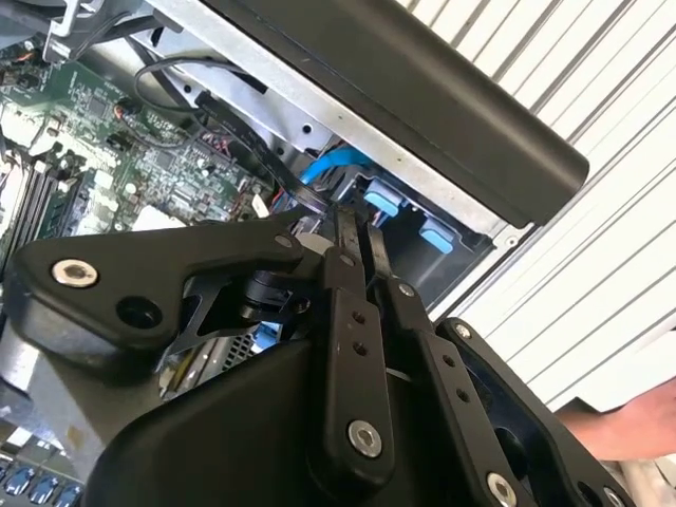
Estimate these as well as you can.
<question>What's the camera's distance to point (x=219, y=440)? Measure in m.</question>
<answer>0.062 m.</answer>
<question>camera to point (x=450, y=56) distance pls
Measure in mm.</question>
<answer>153 mm.</answer>
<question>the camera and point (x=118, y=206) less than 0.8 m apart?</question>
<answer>Yes.</answer>
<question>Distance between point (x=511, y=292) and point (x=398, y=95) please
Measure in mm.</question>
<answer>279 mm.</answer>
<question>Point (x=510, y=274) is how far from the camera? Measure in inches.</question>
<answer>14.6 in.</answer>
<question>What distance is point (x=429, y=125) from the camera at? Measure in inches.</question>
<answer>6.3 in.</answer>
